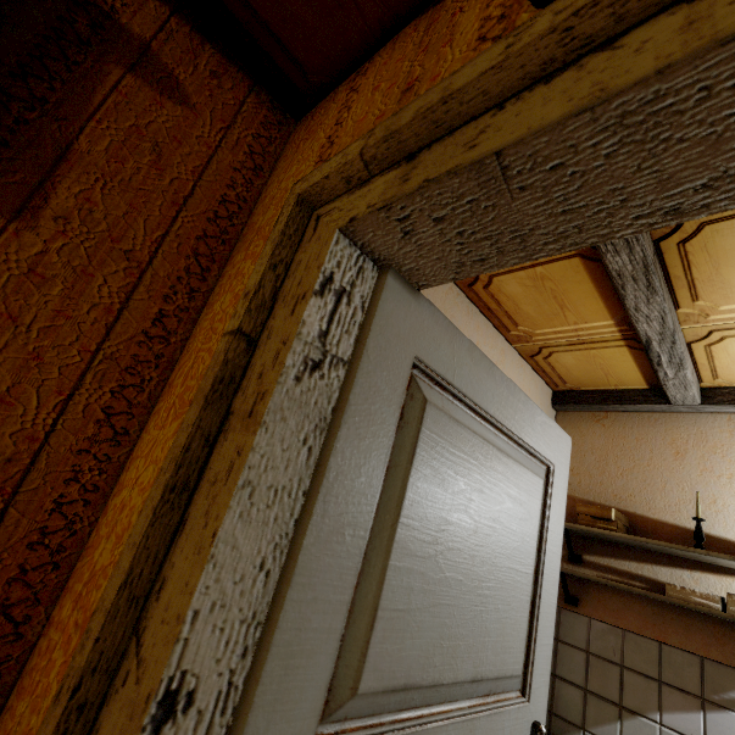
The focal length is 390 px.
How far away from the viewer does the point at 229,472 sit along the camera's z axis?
613mm

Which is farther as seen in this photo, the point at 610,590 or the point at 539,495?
the point at 610,590

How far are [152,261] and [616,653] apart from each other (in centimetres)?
298

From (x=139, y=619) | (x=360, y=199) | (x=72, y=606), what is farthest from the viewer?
(x=72, y=606)

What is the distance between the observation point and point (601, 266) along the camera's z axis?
5.64 feet

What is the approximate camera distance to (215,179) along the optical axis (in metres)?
1.22

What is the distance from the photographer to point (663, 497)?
2345 millimetres

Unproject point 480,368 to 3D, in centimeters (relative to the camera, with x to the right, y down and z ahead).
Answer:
(30, 0, 104)

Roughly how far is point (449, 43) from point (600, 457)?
2695 mm

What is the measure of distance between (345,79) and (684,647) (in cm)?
306

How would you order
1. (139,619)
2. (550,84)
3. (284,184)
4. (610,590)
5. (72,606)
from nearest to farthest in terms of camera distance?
(550,84), (139,619), (72,606), (284,184), (610,590)

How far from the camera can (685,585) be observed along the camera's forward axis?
2112 millimetres

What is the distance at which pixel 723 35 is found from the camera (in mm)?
359

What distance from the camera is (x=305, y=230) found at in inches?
34.1

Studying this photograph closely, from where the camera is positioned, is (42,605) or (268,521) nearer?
(268,521)

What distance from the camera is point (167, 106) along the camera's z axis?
1.14 m

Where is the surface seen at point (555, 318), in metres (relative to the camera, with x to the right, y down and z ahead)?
(1.05, -0.27, 2.16)

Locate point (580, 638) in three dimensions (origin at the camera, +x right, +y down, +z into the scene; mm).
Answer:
(1288, 1632, 2317)

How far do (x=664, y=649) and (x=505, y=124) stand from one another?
2.78m

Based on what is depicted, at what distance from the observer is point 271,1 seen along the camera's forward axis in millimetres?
1159

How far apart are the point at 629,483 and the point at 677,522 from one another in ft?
1.03

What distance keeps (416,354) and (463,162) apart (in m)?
0.39

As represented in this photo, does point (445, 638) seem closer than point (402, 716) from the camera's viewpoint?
No
